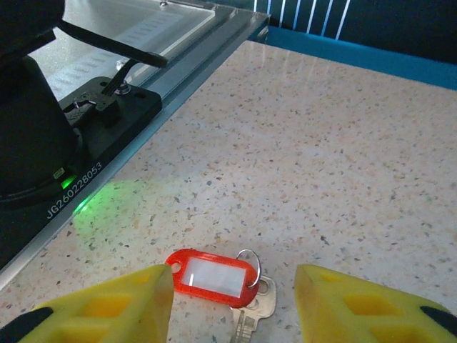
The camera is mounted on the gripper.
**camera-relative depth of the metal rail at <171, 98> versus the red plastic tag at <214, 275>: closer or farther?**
farther

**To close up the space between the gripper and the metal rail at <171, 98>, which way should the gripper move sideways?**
left

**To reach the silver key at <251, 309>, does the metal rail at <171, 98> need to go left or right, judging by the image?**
right

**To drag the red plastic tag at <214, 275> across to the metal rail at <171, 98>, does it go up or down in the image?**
up

